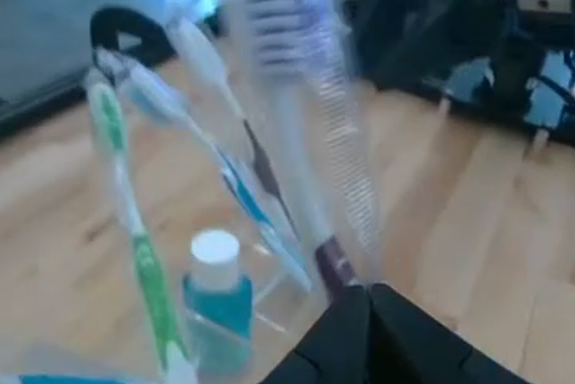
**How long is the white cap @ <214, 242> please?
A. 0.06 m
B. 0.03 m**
B

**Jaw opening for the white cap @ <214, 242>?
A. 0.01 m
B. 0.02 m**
B

